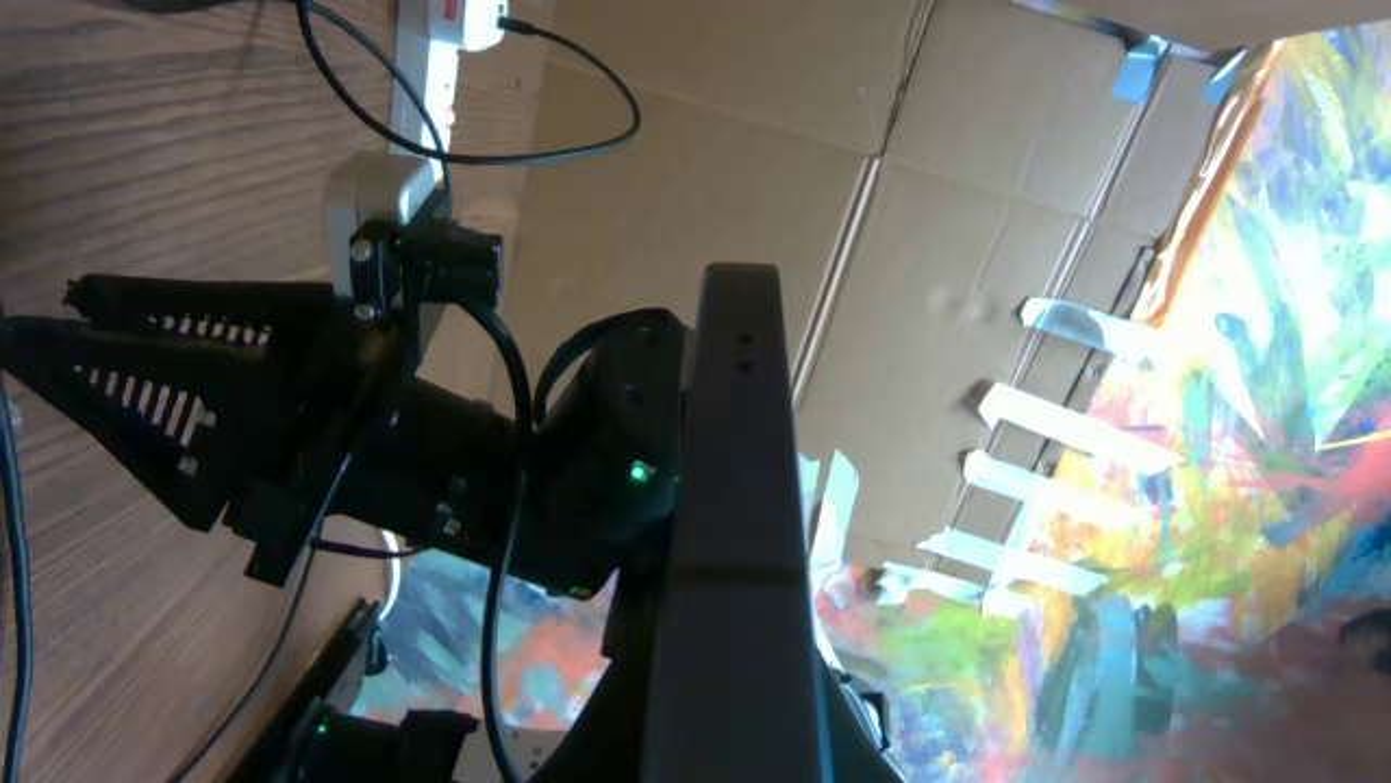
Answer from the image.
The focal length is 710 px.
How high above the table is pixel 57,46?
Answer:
0 mm
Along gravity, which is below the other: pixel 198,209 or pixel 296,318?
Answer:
pixel 198,209
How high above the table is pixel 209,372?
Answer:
89 mm
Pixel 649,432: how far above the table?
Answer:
222 mm
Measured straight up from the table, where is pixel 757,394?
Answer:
233 mm
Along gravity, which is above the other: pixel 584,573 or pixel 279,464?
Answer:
pixel 584,573
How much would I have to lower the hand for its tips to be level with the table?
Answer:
232 mm
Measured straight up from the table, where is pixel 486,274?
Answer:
162 mm
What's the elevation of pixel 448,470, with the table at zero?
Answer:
157 mm
